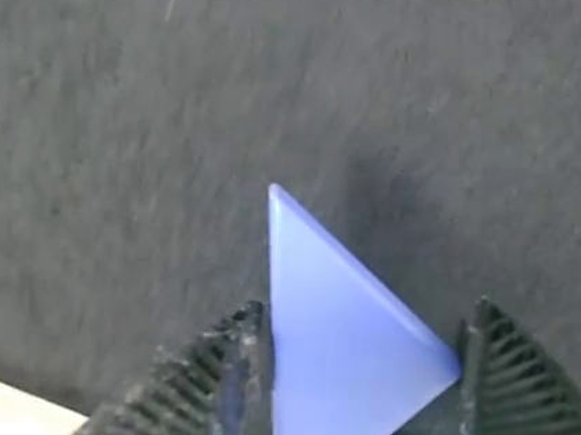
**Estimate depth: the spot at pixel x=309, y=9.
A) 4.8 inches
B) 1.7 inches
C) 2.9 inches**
A

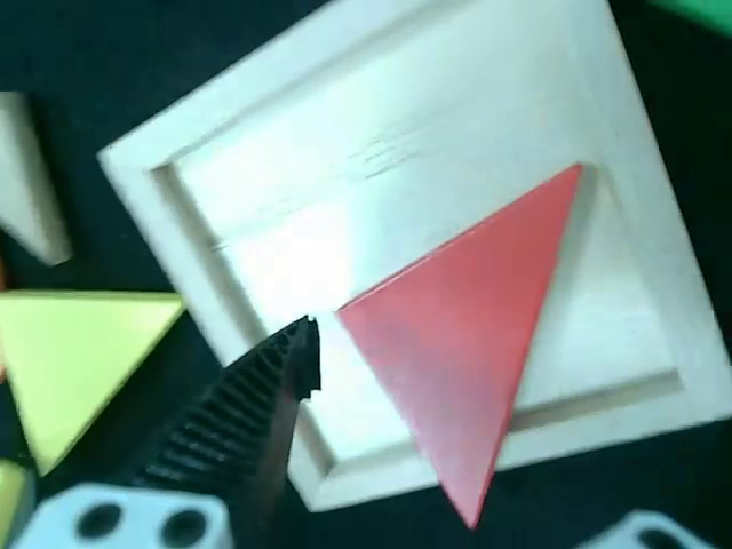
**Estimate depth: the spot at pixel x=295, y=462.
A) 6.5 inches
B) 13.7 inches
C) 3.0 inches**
A

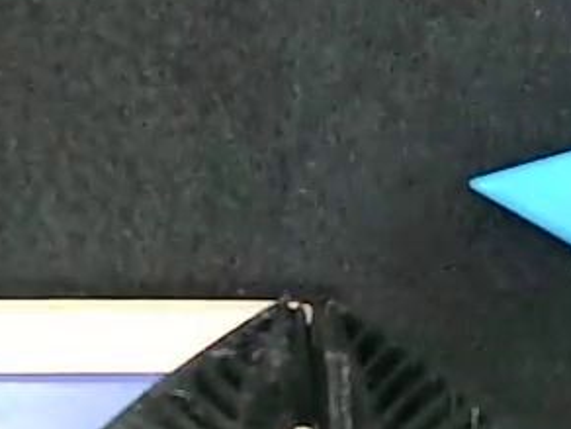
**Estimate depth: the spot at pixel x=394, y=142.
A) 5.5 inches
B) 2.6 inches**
A

